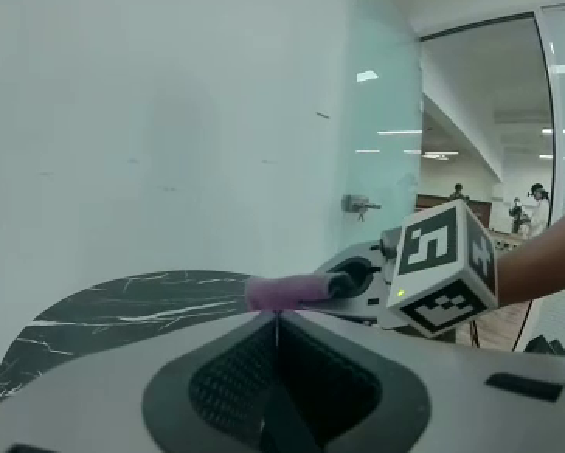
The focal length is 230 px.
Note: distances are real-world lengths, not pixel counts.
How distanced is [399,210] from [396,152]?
1.247ft

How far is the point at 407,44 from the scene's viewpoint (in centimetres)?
127.0

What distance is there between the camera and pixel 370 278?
0.784ft

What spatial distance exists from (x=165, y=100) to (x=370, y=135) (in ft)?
3.369

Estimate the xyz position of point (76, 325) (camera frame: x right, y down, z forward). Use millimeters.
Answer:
(-426, 219, 383)

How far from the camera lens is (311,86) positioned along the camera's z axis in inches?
36.87

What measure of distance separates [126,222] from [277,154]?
607 mm

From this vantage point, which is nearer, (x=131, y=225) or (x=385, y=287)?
(x=385, y=287)

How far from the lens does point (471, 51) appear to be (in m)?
1.373

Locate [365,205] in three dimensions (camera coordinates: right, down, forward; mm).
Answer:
(390, -94, 1065)

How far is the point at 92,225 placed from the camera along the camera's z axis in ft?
1.981

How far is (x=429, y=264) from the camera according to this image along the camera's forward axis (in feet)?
0.504

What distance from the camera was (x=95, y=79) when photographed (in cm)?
51.2

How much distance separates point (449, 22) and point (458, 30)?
0.090m

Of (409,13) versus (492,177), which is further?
(492,177)

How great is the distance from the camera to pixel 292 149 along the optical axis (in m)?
0.947

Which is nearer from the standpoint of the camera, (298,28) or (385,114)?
(298,28)
